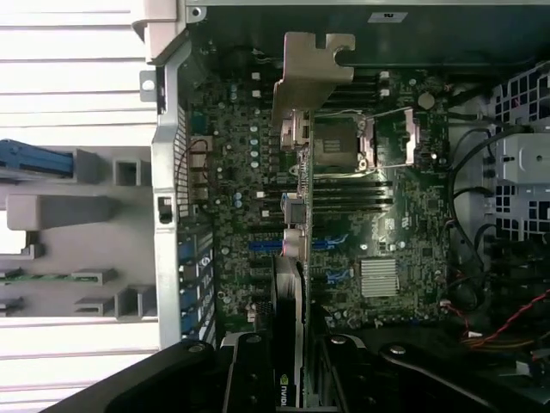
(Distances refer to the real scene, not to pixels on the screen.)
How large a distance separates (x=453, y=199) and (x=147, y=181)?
0.36 m

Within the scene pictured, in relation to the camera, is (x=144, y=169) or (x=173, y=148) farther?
(x=144, y=169)

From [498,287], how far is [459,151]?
0.538ft

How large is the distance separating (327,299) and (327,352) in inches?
12.45

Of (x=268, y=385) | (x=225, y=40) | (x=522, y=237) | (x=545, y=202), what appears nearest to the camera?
(x=268, y=385)

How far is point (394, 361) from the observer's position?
9.4 centimetres

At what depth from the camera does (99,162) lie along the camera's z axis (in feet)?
1.33

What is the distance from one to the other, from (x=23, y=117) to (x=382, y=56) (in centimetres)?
43.3

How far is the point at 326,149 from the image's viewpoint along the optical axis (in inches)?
15.69

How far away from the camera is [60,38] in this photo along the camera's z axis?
408mm

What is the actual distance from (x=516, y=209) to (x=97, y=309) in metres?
0.50

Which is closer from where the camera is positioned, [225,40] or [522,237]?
[225,40]

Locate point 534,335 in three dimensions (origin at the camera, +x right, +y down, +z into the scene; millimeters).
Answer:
(249, 120, 321)

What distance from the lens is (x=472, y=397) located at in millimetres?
77

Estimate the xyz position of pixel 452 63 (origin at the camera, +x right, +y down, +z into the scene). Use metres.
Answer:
(0.208, -0.172, 0.391)

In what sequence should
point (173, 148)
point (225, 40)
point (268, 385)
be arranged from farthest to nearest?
1. point (225, 40)
2. point (173, 148)
3. point (268, 385)

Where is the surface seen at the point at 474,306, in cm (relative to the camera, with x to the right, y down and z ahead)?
(23.7, 11.4, 39.6)

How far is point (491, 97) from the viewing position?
0.41 m

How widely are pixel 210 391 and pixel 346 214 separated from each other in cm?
33.0

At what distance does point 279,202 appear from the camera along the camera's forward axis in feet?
1.31

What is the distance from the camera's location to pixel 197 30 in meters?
0.27

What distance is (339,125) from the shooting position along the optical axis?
39.8 centimetres
